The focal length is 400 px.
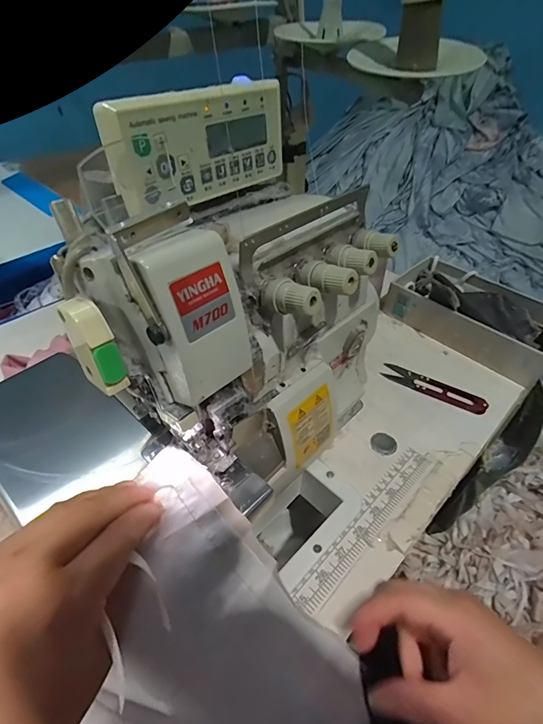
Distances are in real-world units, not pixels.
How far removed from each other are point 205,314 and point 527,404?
20.67 inches

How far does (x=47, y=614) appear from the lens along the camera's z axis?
0.153m

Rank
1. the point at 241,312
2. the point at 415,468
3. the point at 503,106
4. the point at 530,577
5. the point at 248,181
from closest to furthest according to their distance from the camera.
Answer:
the point at 241,312
the point at 248,181
the point at 415,468
the point at 530,577
the point at 503,106

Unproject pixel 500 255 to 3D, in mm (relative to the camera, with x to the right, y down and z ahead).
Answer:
(1001, -467, 1745)

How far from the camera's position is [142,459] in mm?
266

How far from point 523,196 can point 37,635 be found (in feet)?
6.898

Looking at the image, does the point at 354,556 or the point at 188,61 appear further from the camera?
the point at 188,61

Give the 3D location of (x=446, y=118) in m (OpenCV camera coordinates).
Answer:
(0.745, -1.036, 1.703)

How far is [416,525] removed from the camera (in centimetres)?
35.0

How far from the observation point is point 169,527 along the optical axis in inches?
9.02

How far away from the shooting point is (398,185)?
1803mm

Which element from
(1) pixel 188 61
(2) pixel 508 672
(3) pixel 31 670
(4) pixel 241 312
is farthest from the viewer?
(1) pixel 188 61

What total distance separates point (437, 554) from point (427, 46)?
0.735 meters

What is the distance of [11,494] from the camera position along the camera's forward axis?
24.7cm

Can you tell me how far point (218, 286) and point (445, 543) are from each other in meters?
0.715

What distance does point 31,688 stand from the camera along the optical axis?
146mm

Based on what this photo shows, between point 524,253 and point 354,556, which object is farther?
point 524,253

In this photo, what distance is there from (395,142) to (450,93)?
0.887ft

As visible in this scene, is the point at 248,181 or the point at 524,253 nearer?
the point at 248,181

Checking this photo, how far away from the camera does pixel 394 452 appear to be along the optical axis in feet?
1.326

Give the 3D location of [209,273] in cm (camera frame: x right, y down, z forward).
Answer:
(-3.1, -4.5, 20.4)

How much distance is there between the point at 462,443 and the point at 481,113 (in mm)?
1849

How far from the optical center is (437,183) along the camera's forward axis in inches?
65.34
